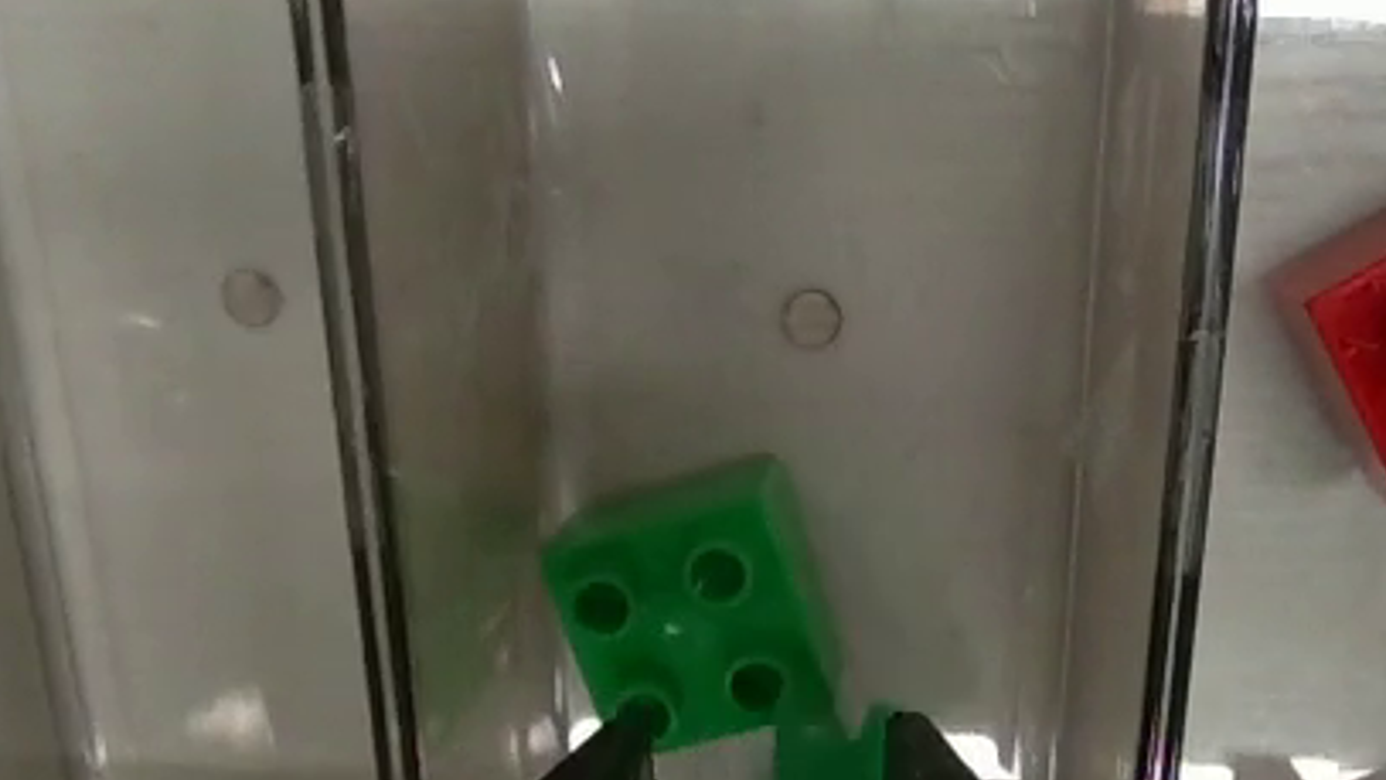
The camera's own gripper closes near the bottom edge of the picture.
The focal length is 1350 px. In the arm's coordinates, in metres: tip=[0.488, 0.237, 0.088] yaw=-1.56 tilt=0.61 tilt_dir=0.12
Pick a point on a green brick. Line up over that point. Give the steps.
Green brick: at (682, 580)
Going straight down, the gripper lands at: (790, 665)
Error right in the picture ~ -0.014 m
Error up in the picture ~ 0.012 m
Picture right, in the arm's axes = (cos(yaw), sin(yaw)) = (cos(-1.56), sin(-1.56)) = (0.011, -1.000)
Picture up, in the arm's axes = (-sin(yaw), cos(yaw)) = (1.000, 0.011)
Move = error right * picture right + error up * picture up = -0.014 * (0.011, -1.000) + 0.012 * (1.000, 0.011) = (0.012, 0.014) m
Target = tip + move = (0.488, 0.237) + (0.012, 0.014) = (0.500, 0.251) m
Distance to move = sqrt(0.012**2 + 0.014**2) = 0.018 m
Lined up already (within 0.02 m)? 0.018 < 0.02, so yes
